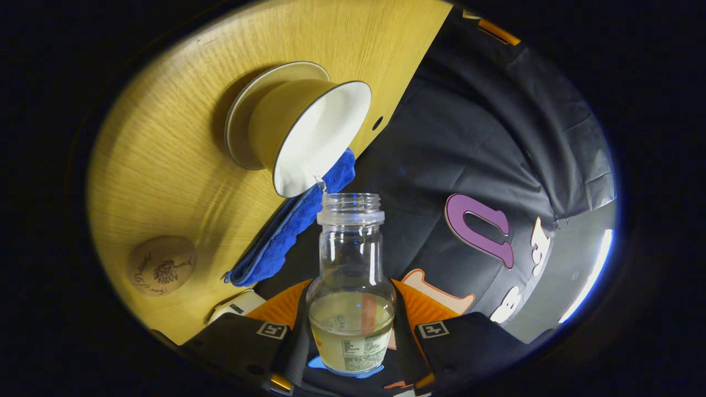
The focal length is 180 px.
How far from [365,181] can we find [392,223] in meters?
0.177

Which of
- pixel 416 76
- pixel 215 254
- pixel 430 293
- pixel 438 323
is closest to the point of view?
pixel 438 323

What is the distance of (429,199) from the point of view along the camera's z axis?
532 mm

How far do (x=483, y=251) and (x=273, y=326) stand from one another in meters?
0.500

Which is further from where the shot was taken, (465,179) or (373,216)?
(465,179)

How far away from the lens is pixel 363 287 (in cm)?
9.7

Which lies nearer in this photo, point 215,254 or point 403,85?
point 215,254

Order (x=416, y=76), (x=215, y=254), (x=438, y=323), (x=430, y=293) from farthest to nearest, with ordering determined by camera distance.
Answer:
(x=416, y=76)
(x=430, y=293)
(x=215, y=254)
(x=438, y=323)

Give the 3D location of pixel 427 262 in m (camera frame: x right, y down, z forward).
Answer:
(0.212, 0.195, 0.456)

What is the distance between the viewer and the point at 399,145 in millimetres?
563

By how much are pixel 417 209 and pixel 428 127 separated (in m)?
0.332

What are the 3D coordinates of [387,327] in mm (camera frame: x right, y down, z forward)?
(22, 93, 87)

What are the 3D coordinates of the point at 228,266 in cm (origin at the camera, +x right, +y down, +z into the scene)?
(-20.9, 11.7, 21.6)

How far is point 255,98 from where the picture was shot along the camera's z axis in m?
0.077

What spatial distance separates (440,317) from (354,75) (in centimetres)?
33.3

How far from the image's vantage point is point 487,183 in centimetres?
49.7

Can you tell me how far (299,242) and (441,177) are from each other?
51.8 centimetres

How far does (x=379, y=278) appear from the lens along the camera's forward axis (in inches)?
4.09

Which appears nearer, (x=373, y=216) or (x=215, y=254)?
(x=373, y=216)

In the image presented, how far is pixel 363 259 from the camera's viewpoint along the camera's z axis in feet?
0.328

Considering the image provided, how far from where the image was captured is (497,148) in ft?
1.504

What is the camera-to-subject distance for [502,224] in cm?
47.2

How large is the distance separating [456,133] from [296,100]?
2.009 ft
